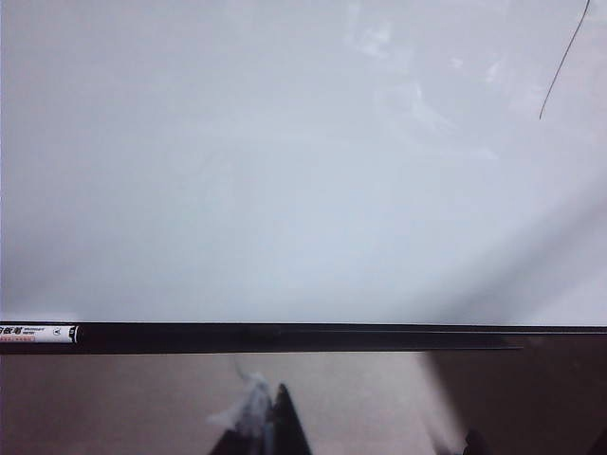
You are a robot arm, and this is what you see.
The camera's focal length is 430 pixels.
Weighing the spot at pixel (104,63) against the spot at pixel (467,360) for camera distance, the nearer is the spot at pixel (104,63).
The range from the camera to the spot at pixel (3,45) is 0.29 m.
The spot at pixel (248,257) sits 0.40 m from the camera.
